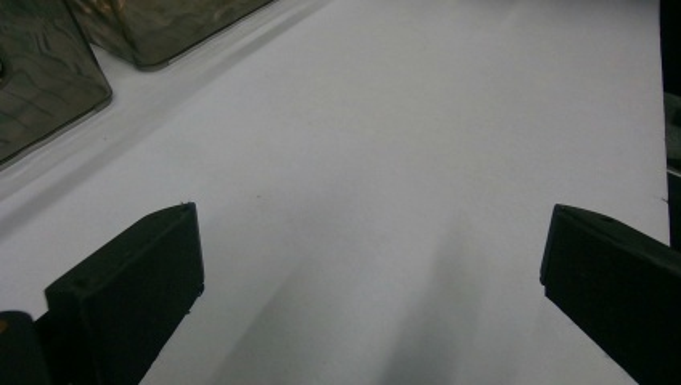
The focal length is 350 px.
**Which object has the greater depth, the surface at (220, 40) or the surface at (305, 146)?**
the surface at (220, 40)

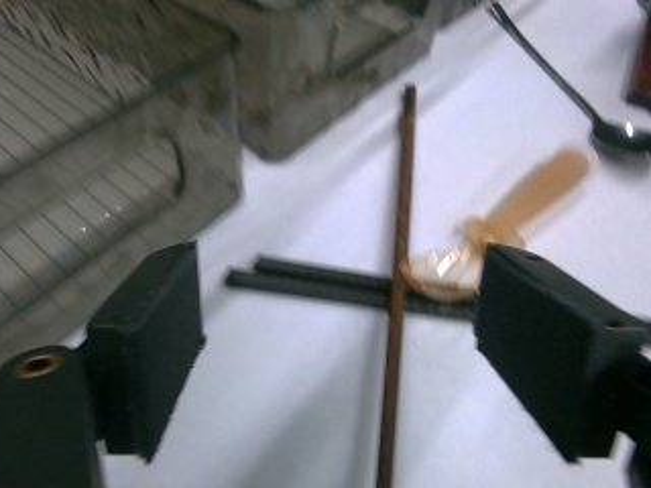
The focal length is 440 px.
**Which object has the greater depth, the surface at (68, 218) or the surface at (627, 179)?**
the surface at (627, 179)

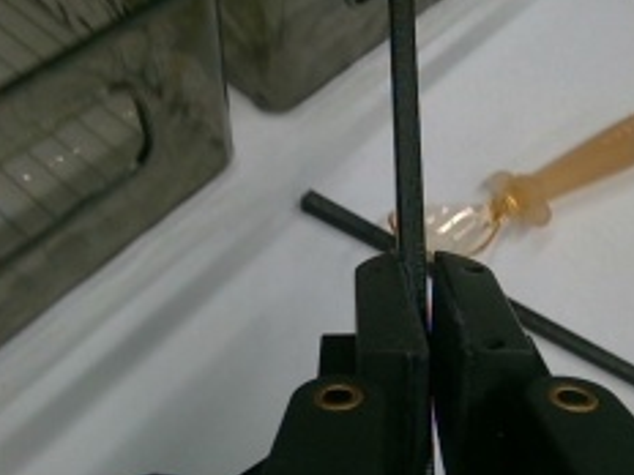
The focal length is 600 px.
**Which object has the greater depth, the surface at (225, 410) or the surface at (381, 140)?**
the surface at (381, 140)

